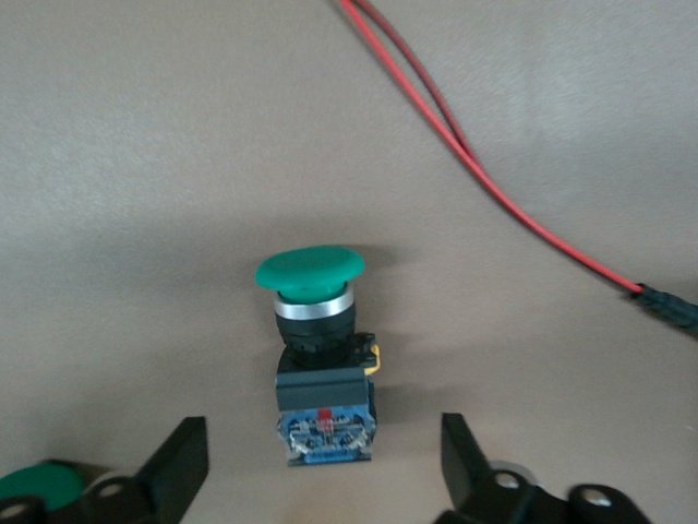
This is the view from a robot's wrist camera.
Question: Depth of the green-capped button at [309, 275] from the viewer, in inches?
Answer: 5.6 in

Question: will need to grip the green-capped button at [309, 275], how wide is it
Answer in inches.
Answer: 1.4 in

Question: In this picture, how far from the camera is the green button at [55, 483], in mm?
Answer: 180 mm

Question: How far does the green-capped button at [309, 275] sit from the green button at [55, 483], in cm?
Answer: 14.9 cm

